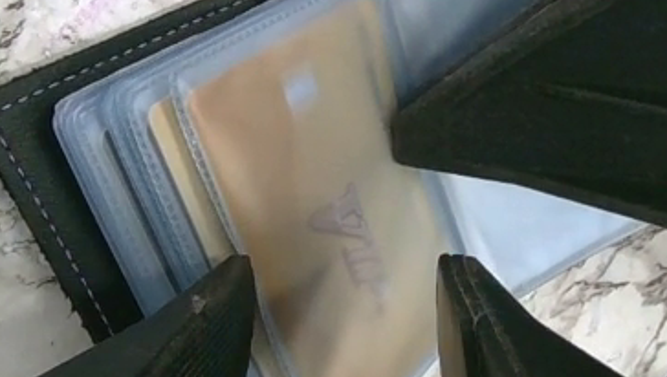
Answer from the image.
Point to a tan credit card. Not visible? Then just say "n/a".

(305, 182)

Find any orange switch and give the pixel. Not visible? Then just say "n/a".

n/a

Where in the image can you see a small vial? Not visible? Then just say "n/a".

n/a

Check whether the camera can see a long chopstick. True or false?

false

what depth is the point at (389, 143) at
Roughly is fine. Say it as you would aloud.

eighteen centimetres

